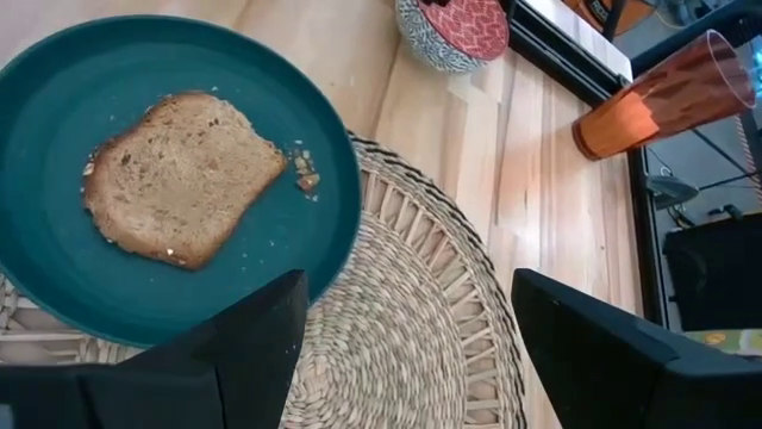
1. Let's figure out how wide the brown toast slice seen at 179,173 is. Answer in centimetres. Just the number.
11
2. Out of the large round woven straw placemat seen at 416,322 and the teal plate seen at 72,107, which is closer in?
teal plate
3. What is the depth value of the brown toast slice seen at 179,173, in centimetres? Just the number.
22
